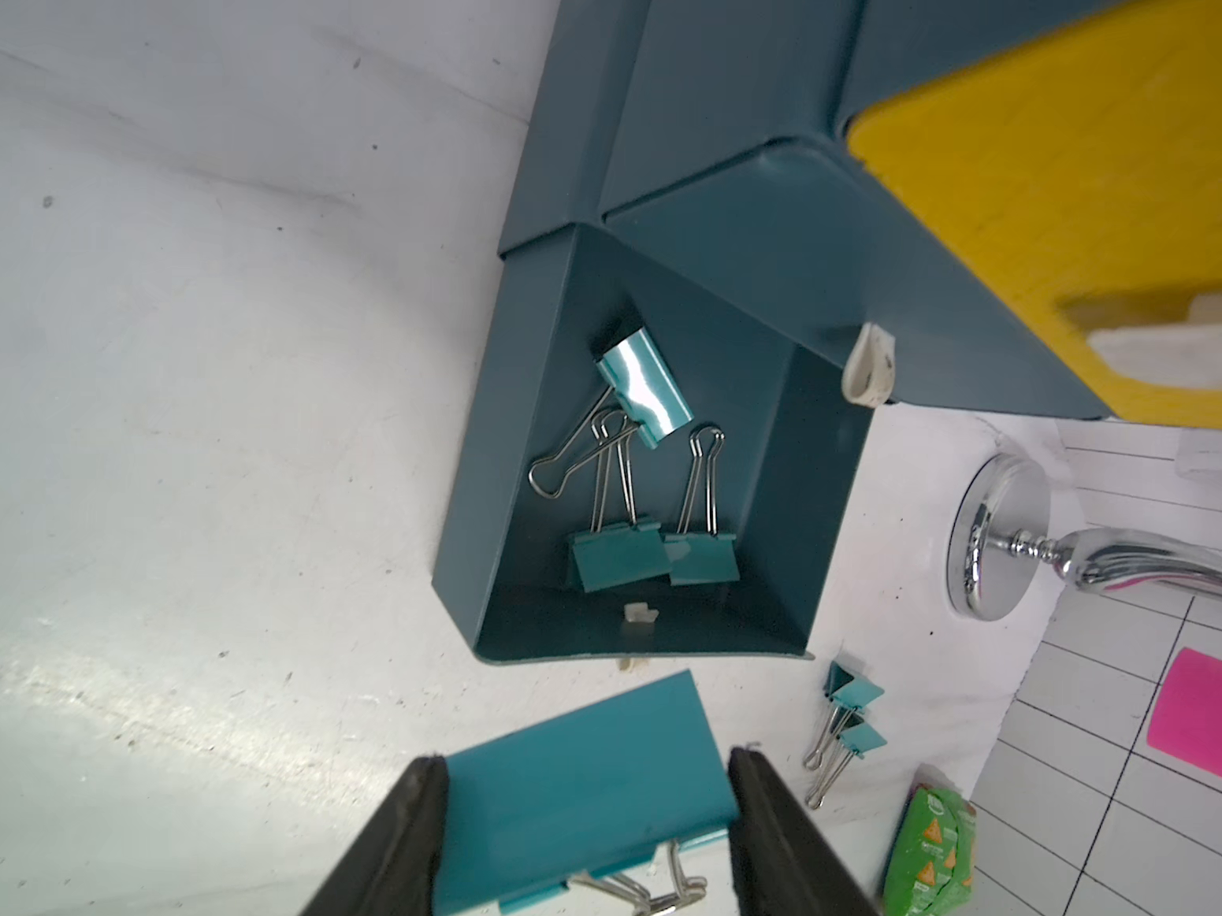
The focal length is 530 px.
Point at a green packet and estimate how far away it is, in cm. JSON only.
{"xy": [930, 864], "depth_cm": 49.7}
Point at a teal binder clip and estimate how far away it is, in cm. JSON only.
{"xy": [700, 553], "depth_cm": 29.0}
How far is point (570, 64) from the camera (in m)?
0.183
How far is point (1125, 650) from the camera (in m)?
0.647
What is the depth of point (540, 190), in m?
0.178
